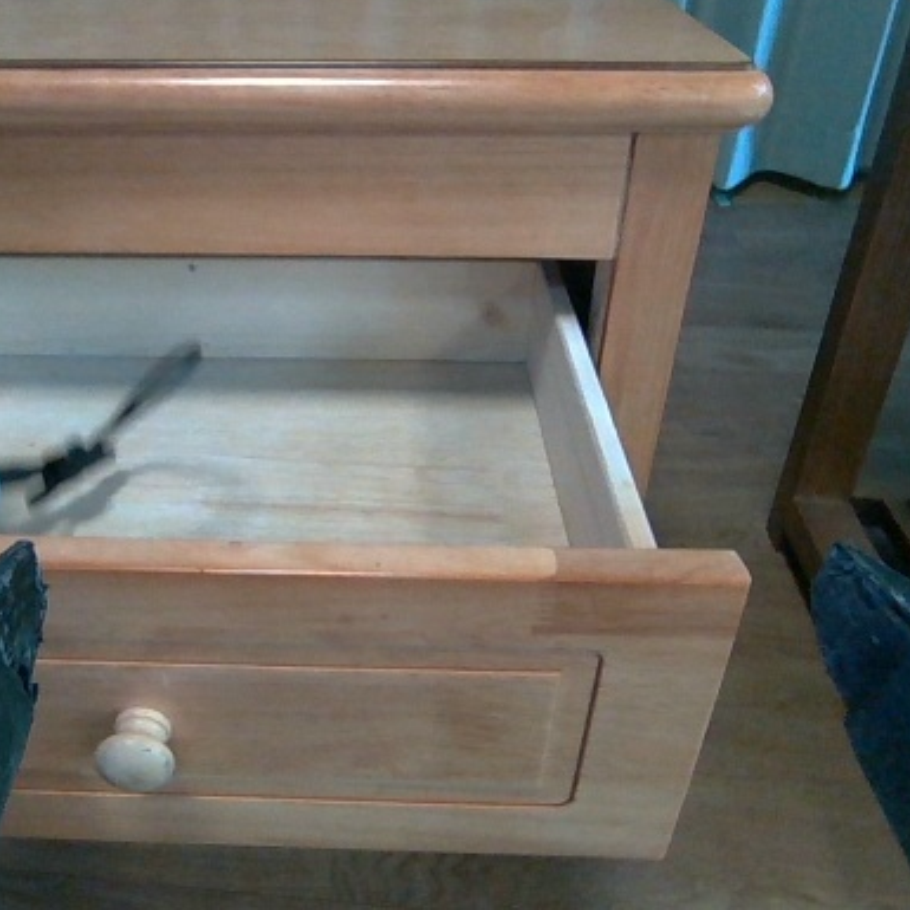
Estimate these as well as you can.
Find the depth of the round wooden knob at (x=138, y=745). Measure in centimetres. A rough figure will do. Looks like 29 cm.
I'm aiming for the round wooden knob at (x=138, y=745): left or right from here? Left, I think.
wrist view, how much up or down to line the jaws with the round wooden knob at (x=138, y=745)? Measure in centimetres. A rough figure will do. I'd say 18 cm down.
